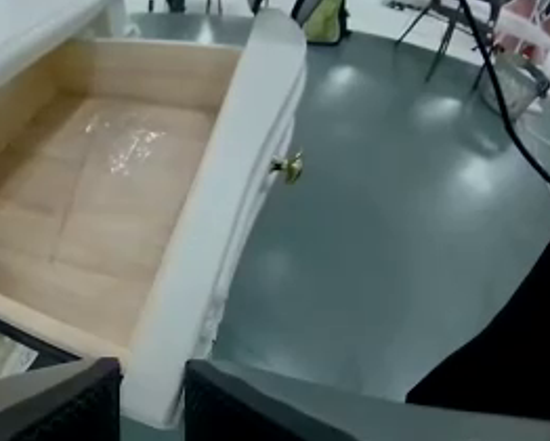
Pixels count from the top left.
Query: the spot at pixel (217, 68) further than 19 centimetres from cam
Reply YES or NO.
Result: YES
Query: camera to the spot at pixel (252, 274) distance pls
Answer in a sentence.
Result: The estimated depth of the spot at pixel (252, 274) from the camera is 93.2 centimetres.
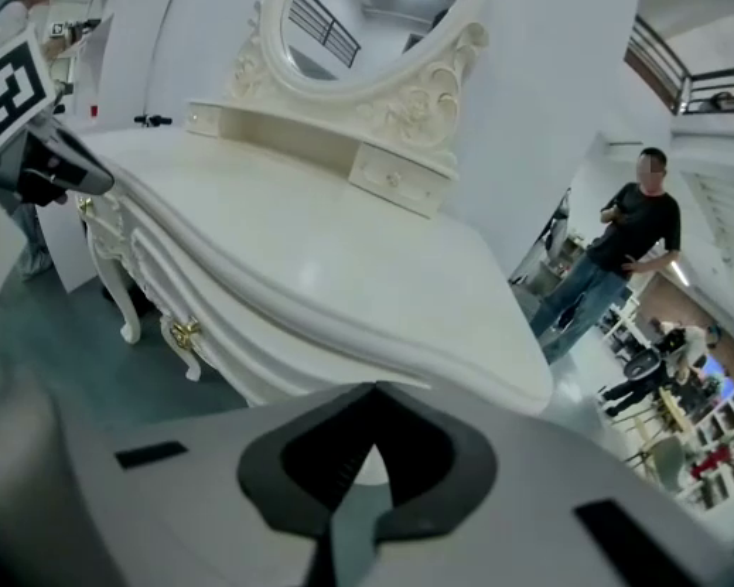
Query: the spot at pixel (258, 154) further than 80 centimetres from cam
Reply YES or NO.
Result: NO
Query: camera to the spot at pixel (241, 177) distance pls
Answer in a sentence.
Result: The estimated depth of the spot at pixel (241, 177) from the camera is 22.4 centimetres.
